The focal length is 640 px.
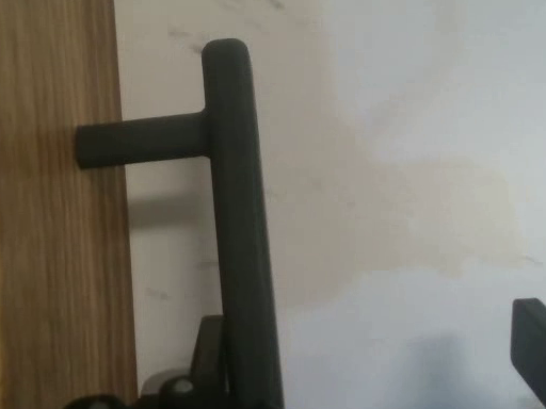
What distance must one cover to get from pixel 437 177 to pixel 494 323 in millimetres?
60

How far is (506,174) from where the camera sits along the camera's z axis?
0.256m

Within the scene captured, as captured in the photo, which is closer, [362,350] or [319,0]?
[362,350]

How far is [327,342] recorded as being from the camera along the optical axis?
0.816ft

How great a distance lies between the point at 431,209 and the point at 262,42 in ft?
0.322

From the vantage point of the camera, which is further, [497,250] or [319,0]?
[319,0]

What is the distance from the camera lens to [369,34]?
270 millimetres

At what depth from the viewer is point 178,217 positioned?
261 millimetres

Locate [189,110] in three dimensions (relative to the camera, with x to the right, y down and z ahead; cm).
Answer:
(-3.5, -4.0, 27.0)

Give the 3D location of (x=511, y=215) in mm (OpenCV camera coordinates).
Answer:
(92, 4, 253)

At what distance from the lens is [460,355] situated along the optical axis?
0.803 feet

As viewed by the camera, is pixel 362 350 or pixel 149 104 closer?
pixel 362 350

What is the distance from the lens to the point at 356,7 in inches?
10.73

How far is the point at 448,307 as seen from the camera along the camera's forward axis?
0.815 ft

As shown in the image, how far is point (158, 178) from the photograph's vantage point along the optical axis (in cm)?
26.5

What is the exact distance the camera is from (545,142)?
0.257 m

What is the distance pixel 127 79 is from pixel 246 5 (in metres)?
0.059

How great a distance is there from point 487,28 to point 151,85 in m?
0.139

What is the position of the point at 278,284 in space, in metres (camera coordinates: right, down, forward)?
(0.002, 0.032, 0.254)
